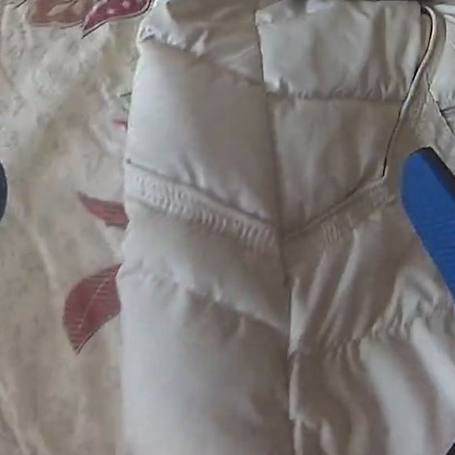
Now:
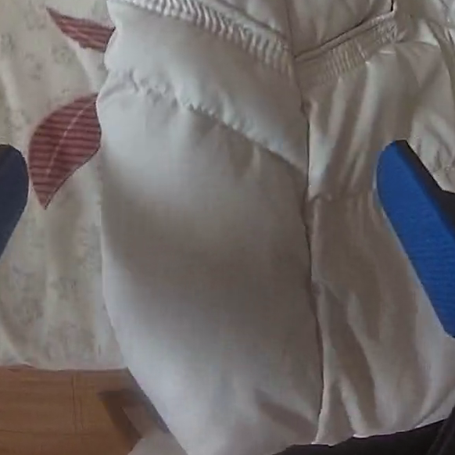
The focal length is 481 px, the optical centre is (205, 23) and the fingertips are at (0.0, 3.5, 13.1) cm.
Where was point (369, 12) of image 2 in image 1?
[359, 181]
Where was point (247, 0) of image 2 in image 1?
[239, 195]
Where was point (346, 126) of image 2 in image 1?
[327, 292]
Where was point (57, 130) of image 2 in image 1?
[87, 293]
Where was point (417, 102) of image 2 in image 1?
[400, 261]
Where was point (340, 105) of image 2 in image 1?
[322, 276]
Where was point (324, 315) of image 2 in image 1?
[300, 443]
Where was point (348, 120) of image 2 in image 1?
[329, 286]
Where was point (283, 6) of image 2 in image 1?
[273, 194]
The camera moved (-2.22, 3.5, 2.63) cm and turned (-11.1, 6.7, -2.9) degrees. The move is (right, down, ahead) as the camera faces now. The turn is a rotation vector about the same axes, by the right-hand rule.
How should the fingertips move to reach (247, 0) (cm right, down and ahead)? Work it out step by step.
Same point in image 1: (239, 195)
Lens distortion: too large to triangulate
Depth ≈ 14.6 cm
Right of the camera = (x - centre x) × depth / focal length = (247 - 205) × 14.6 / 481 = 1.3 cm
Down from the camera = (y - centre y) × depth / focal length = (0 - 23) × 14.6 / 481 = -0.7 cm
Offset = (right, down, depth) - fingertips = (1.3, -0.7, 14.6) - (0.0, 3.5, 13.1) = (1.3, -4.2, 1.5) cm
Between the fingers? no
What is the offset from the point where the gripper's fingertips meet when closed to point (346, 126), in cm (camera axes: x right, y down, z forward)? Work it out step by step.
Same point in image 1: (327, 292)
Lens distortion: too large to triangulate
Depth ≈ 13.8 cm
Right of the camera ≈ 4.2 cm
Down from the camera ≈ 3.1 cm
Offset = (right, down, depth) - fingertips = (4.2, 3.1, 13.8) - (0.0, 3.5, 13.1) = (4.2, -0.4, 0.7) cm
Between the fingers? maybe
